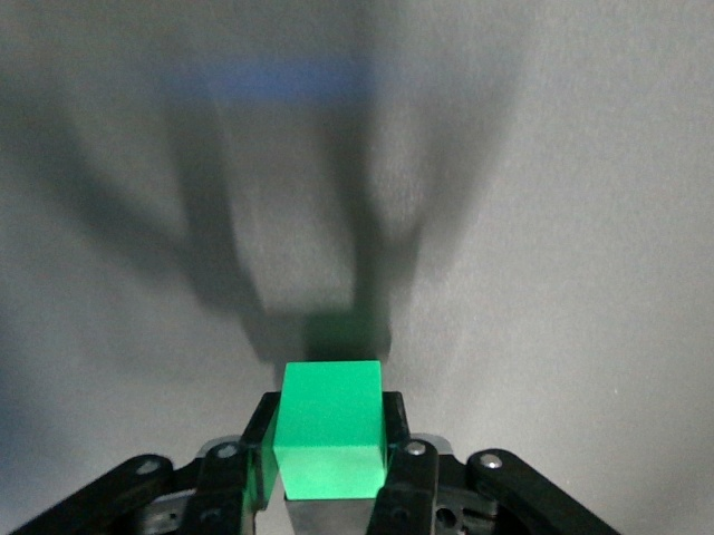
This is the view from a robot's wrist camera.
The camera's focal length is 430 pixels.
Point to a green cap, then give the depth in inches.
no green cap in view
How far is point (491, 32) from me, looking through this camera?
~4.0 inches
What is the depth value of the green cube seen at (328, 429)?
~5.2 inches
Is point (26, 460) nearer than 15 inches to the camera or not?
yes
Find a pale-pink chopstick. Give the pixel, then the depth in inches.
not in view
